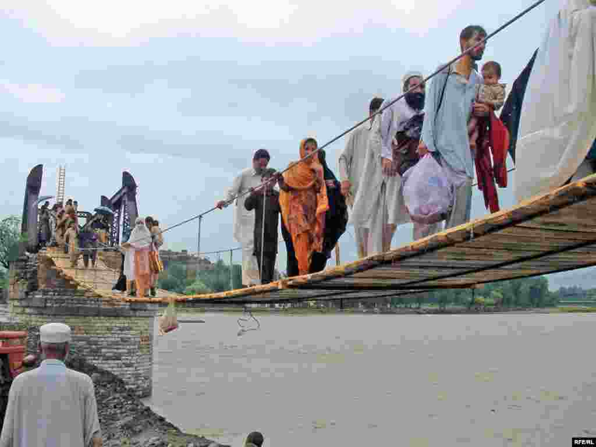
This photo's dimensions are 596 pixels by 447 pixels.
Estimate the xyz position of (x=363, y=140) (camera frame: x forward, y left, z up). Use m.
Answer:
(5.46, -0.54, 0.68)

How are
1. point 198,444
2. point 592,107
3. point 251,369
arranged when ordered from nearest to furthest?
point 592,107
point 198,444
point 251,369

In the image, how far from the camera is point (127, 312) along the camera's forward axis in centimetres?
1578

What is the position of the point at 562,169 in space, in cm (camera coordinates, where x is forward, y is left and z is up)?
(319, -127, 26)

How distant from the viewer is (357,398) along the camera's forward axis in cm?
1866

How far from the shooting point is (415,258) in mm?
4473

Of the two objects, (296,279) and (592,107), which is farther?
(296,279)

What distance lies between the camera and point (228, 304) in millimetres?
8930

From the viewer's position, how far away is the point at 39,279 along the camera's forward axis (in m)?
16.2

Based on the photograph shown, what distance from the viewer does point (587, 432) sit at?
49.2 feet

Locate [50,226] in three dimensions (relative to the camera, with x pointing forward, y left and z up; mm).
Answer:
(19078, 7127, -92)

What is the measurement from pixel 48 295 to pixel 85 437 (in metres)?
13.9

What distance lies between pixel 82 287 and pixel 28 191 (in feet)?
27.3

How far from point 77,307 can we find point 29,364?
986 centimetres

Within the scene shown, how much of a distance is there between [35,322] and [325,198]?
40.5 ft

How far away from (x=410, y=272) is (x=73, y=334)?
11776 millimetres

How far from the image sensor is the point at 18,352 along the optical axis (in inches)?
300

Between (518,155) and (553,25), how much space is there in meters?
0.66

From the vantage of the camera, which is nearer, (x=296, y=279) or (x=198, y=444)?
(x=296, y=279)

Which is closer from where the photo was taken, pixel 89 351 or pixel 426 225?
pixel 426 225

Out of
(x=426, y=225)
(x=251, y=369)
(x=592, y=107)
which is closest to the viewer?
(x=592, y=107)

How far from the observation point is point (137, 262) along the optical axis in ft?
33.7

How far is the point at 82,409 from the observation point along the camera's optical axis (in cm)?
275
